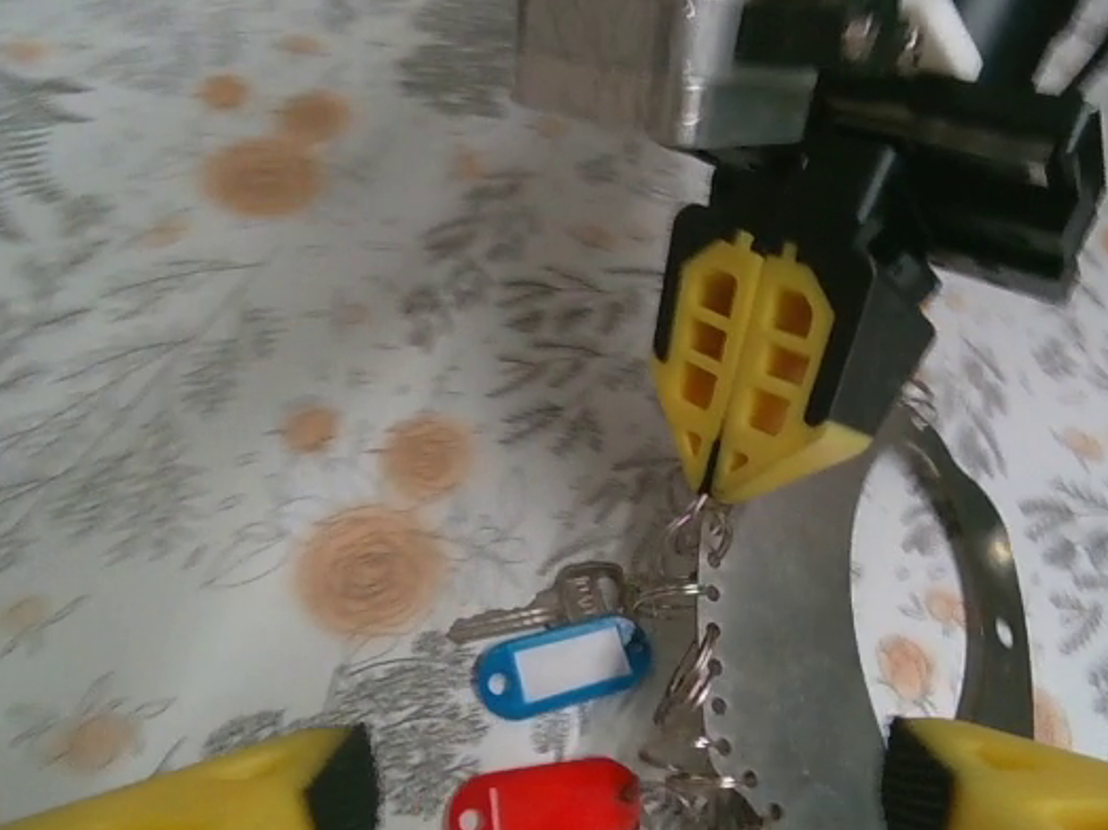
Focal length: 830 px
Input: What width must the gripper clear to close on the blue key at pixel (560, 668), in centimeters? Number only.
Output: 2.1
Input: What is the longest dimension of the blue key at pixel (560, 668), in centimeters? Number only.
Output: 4.9
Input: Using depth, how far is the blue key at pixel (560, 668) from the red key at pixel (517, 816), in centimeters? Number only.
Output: 4.1
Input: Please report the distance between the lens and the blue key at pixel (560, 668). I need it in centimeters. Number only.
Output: 22.9
